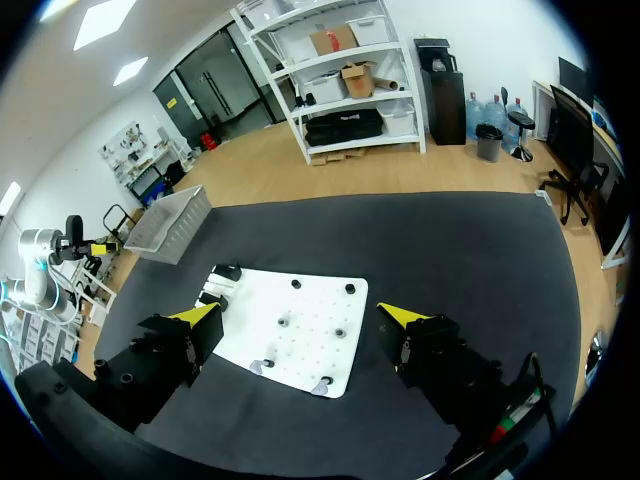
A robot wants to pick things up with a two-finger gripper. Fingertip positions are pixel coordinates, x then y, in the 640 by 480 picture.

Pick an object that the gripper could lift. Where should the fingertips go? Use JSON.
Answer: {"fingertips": [[262, 390], [268, 344]]}

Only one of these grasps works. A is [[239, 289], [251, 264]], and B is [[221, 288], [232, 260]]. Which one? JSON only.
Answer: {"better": "B", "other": "slips"}

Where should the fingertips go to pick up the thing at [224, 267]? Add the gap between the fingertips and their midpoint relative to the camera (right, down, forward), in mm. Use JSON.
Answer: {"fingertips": [[226, 285], [234, 264]], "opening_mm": 45, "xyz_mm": [-138, 74, 361]}

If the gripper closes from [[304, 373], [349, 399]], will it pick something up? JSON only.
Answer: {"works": true}

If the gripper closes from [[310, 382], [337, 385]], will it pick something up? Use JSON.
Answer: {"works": true}

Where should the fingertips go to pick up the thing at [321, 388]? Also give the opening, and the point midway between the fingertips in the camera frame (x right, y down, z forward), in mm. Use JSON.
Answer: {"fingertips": [[323, 402], [324, 367]], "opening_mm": 44, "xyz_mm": [19, 171, 194]}

